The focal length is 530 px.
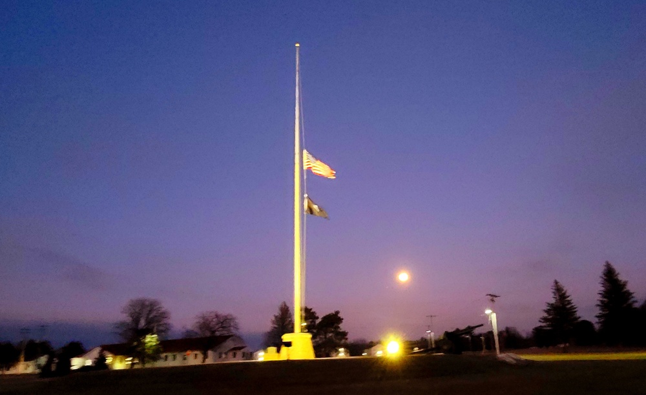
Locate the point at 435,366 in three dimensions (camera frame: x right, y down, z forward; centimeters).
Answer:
(218, 329, 1025)

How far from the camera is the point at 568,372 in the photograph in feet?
37.7

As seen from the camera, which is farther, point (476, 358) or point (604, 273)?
point (604, 273)

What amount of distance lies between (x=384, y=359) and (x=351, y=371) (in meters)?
1.37

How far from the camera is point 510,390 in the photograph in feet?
28.9

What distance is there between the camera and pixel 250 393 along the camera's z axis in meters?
7.91

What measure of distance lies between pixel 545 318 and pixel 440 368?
72355 millimetres

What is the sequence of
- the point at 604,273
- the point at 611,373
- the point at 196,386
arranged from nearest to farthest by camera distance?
1. the point at 196,386
2. the point at 611,373
3. the point at 604,273

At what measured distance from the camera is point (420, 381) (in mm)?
9031

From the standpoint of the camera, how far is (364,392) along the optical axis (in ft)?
26.2

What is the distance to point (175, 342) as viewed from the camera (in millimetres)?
58656

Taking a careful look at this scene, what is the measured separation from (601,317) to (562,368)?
2373 inches

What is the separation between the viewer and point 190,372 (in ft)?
30.3

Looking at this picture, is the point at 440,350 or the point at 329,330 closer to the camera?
the point at 440,350

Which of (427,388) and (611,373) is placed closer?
(427,388)

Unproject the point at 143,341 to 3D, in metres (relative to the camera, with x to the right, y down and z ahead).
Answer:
(-15.99, 12.75, 46.81)

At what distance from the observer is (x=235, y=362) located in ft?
35.6

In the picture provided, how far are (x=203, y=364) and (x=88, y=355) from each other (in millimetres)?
62286

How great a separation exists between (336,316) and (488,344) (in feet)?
90.1

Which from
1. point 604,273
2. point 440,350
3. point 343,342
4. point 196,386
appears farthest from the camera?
point 604,273

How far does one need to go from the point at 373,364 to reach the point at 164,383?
3.76 m

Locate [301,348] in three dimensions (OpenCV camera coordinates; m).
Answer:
(-0.53, 3.73, 13.01)

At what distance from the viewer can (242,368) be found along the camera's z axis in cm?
936
